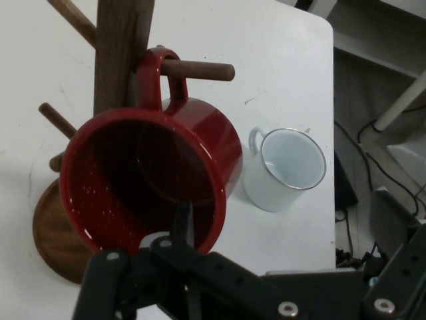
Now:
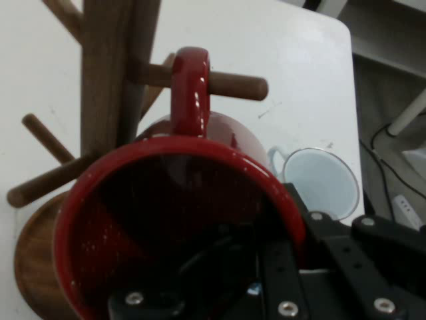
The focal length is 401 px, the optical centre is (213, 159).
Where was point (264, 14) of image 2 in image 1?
[255, 11]
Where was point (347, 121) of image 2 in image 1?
[324, 109]
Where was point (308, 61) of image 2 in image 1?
[293, 55]
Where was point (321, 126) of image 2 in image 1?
[300, 113]
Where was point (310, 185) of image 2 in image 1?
[286, 162]
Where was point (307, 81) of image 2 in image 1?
[290, 73]
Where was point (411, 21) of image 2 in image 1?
[401, 21]
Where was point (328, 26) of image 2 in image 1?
[313, 24]
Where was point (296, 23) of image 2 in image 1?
[284, 20]
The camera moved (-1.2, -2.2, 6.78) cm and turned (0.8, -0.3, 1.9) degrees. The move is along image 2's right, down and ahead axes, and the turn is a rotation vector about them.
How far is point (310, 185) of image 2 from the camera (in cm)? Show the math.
In image 1: (286, 162)
Lens distortion: small
With the camera's turn undone = (286, 162) rotated by (-0.8, 0.3, -1.9) degrees = (288, 165)
Shift in x = 288 - 310 = -22 px
Pixels from centre = 288 - 213 = 75 px
Depth = (focal length · move right - pixels from centre · move ahead) / shift = (401 · (-1.2) - 75 · 6.78) / (-22) = (-481.2 - 508.5) / (-22) = -989.7 / (-22) = 45.0 cm
